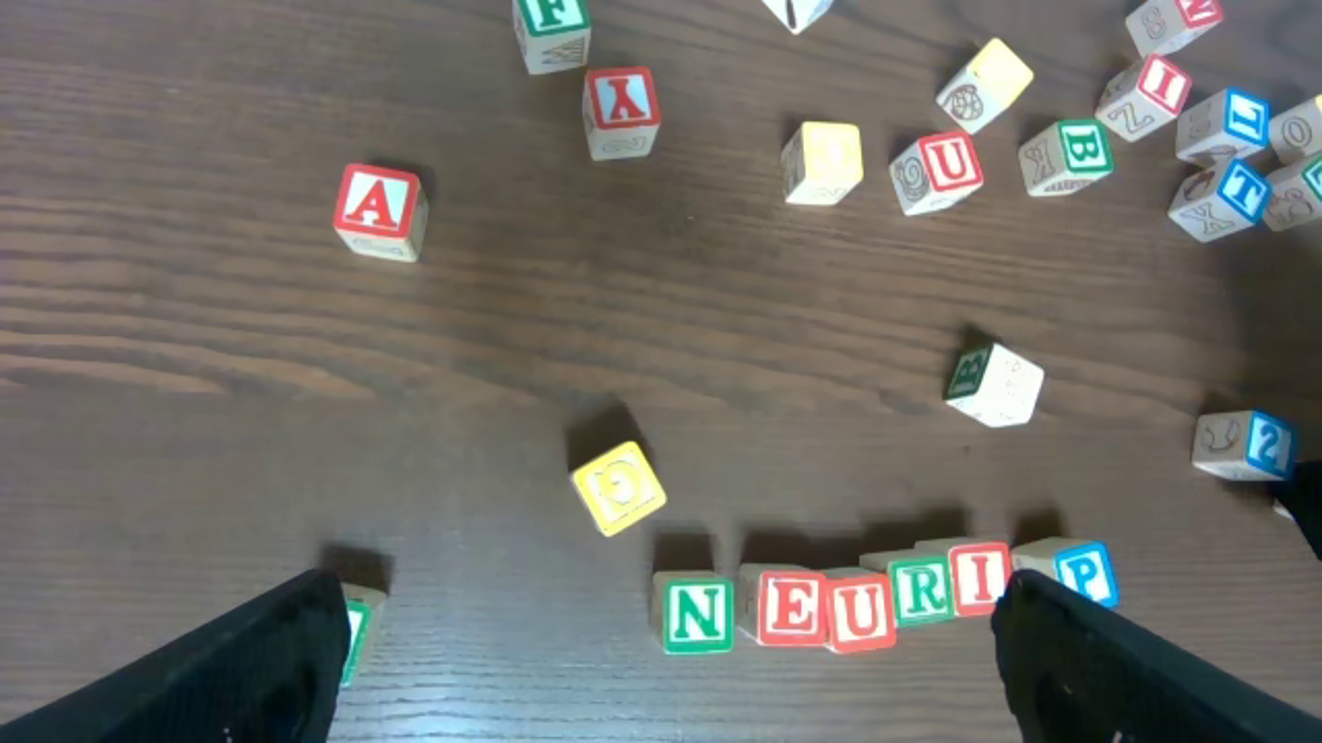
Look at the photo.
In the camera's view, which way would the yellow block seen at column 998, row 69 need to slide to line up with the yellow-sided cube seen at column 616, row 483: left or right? Left.
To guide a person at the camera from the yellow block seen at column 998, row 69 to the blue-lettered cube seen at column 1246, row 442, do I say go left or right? Right.
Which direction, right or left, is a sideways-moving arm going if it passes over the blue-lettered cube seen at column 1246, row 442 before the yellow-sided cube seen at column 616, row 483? Left.
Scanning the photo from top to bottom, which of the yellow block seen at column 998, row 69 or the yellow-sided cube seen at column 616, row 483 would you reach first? The yellow block.
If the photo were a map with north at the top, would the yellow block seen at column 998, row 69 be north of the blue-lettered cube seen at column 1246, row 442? Yes.
